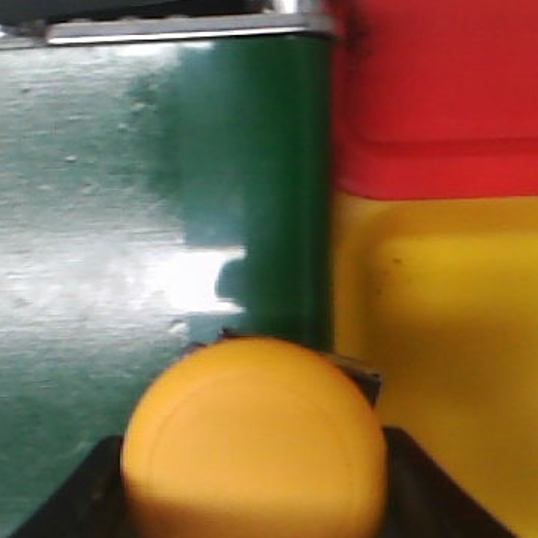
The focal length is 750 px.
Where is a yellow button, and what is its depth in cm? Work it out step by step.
Location: (257, 484)
Opposite edges: (123, 474), (385, 474)
Apparent size = 385 - 123 = 262 px
True size ≈ 3.5 cm
Depth = focal length × true size / apparent size = 750 × 3.5 / 262 = 10.0 cm
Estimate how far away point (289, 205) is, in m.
0.206
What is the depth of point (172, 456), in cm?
9.9
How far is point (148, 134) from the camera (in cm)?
20.8
